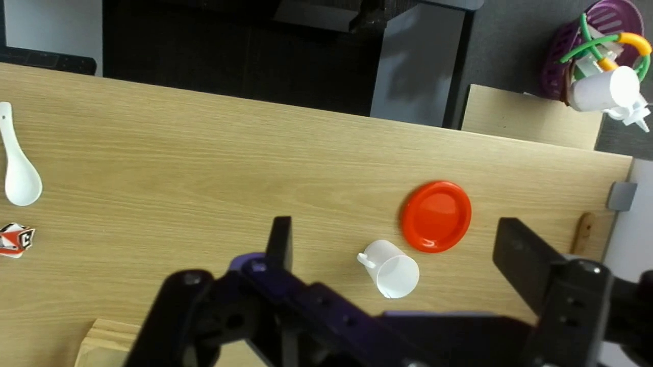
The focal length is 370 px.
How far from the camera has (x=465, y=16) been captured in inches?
31.55

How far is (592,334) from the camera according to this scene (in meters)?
0.08

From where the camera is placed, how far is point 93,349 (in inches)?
21.95

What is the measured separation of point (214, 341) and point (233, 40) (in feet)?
4.14

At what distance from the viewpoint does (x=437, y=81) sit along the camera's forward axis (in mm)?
899

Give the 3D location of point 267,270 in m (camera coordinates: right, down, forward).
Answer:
(-0.018, 0.026, 0.113)

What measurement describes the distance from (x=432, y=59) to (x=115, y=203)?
0.77 meters

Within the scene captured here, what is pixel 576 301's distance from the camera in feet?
0.30

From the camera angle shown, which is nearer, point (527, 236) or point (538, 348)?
point (538, 348)

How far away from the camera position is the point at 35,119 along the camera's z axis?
0.52 m

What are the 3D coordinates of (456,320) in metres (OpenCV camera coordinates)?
(0.033, 0.034, 0.095)

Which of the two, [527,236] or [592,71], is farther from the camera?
[592,71]

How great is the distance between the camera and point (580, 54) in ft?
2.43

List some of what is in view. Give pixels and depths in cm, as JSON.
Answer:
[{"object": "spoon", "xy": [22, 173], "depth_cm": 52.2}]

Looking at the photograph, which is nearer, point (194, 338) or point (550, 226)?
point (194, 338)

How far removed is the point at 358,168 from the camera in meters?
0.63

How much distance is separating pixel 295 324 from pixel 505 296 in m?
0.78

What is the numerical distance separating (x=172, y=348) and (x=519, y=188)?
742mm
